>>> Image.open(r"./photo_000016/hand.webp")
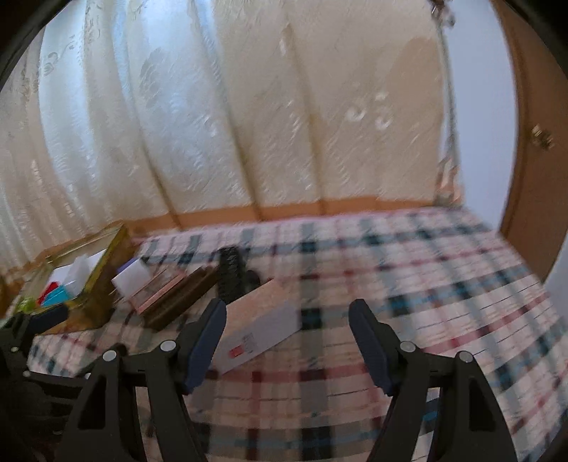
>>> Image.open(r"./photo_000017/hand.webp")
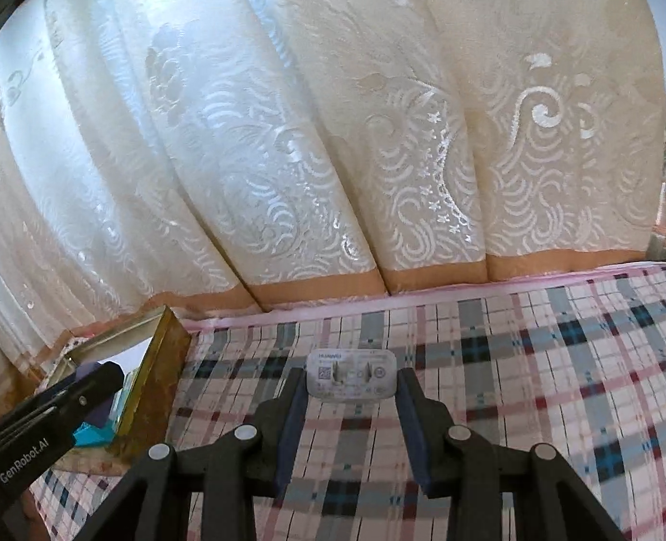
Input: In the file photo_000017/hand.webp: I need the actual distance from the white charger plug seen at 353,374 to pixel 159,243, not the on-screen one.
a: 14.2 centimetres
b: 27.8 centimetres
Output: b
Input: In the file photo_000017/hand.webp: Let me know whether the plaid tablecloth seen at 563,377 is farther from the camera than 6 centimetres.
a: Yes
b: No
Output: a
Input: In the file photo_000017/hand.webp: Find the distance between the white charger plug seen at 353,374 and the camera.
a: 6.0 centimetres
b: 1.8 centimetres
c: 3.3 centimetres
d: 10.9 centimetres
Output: d
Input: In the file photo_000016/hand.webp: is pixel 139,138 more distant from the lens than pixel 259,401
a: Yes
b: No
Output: a
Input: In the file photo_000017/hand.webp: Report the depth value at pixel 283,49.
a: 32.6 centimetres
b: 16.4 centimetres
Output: b
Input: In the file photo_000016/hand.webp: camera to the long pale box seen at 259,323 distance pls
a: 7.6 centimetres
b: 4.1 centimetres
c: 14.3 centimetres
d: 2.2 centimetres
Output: c
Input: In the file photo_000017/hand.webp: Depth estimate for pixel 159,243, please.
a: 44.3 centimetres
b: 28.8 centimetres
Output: b
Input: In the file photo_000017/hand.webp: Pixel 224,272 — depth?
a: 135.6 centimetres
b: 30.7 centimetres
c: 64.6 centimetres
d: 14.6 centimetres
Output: b
